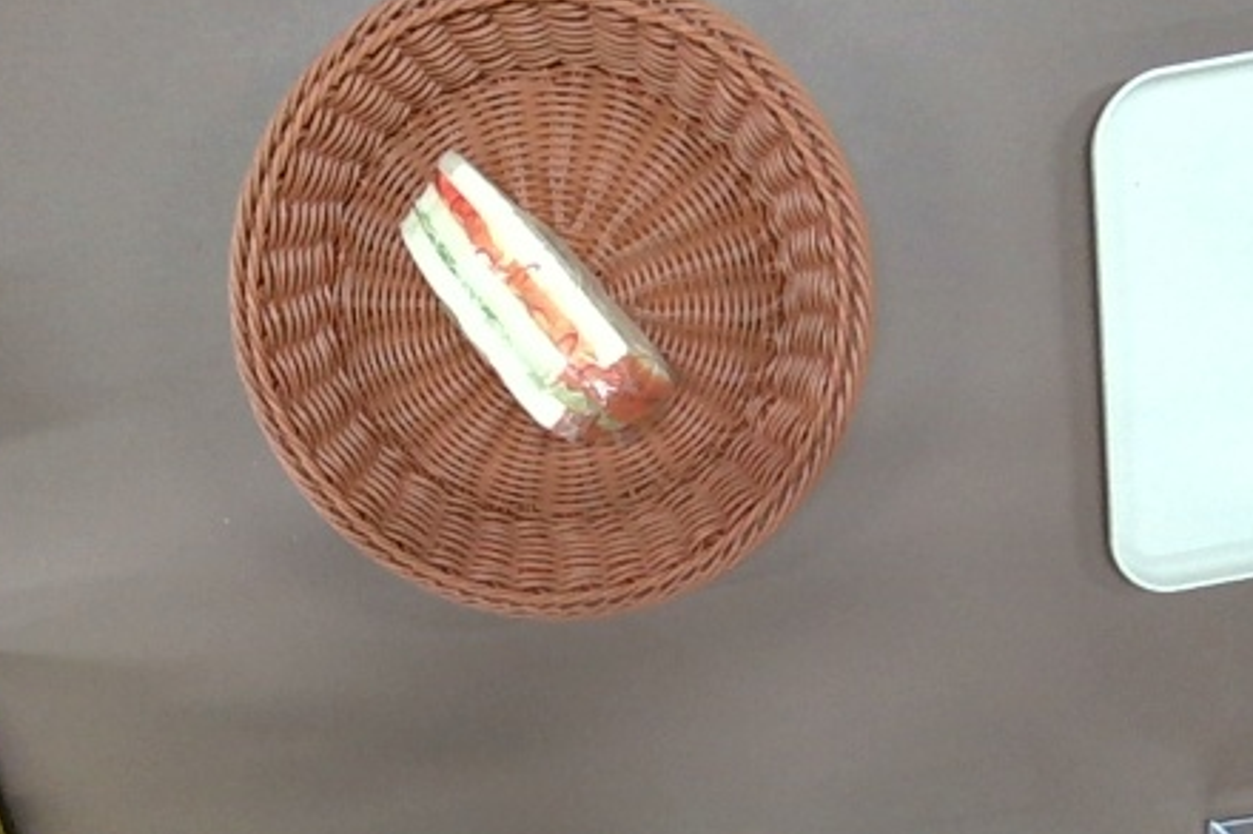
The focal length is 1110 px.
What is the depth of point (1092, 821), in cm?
65.3
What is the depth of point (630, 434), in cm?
56.4
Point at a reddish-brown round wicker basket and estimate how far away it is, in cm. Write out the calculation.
Location: (599, 89)
Edges: (232, 288), (869, 288)
Size in the image = 869 - 232 = 637 px
Actual size ≈ 28.9 cm
Depth = focal length × actual size / size in the image = 1110 × 28.9 / 637 = 50.4 cm
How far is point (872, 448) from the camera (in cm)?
58.1
